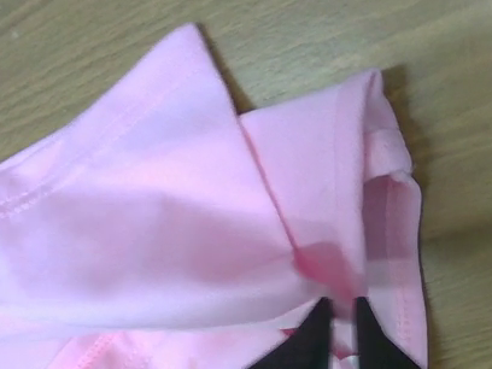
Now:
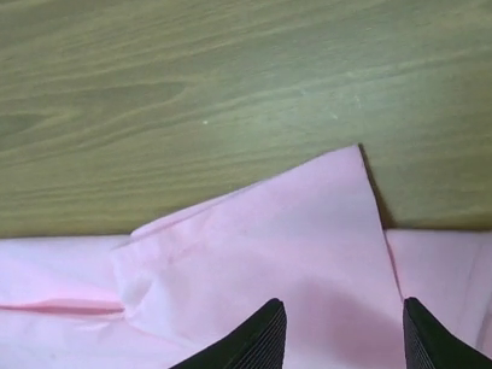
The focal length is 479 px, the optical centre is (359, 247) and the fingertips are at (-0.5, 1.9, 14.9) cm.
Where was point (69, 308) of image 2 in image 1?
out of view
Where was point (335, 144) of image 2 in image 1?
[167, 25]
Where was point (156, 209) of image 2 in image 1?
out of view
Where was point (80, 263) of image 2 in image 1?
out of view
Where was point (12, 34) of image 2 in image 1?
out of view
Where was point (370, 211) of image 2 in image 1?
[220, 98]
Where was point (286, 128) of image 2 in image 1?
[105, 16]
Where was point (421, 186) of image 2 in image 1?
[271, 50]
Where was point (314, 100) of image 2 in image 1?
out of view
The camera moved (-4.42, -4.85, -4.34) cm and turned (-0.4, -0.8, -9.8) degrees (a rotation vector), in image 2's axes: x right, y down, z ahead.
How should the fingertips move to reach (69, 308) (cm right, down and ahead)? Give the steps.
Same point in image 1: out of view, so can't triangulate
Estimated depth ≈ 31.5 cm
Right of the camera ≈ -19.3 cm
Down from the camera ≈ 4.1 cm
Offset = (right, down, depth) − fingertips = (-19.3, 4.1, 31.5) − (-0.5, 1.9, 14.9) = (-18.8, 2.2, 16.6) cm
Between the fingers? no
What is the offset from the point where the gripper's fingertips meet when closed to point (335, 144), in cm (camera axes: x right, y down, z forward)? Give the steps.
Same point in image 1: (167, 25)
Lens distortion: small
With the camera's turn undone = (167, 25) rotated by (0.4, 0.8, 9.8) degrees = (215, -7)
Parallax in y = -7 − 144 = -151 px
Pixels from centre = -7 − 247 = -254 px
Depth = (focal length × move down − pixels from centre × move ahead) / parallax = (479 × (-4.85) − (-254) × (-4.34)) / (-151) = (-2323.15 − 1102.36) / (-151) = -3425.51 / (-151) = 22.7 cm
Right of the camera = (x − centre x) × depth / focal length = (335 − 359) × 22.7 / 479 = -1.1 cm
Down from the camera = (y − centre y) × depth / focal length = (144 − 247) × 22.7 / 479 = -4.9 cm
Offset = (right, down, depth) − fingertips = (-1.1, -4.9, 22.7) − (-0.5, 1.9, 14.9) = (-0.6, -6.8, 7.8) cm
Between the fingers? no
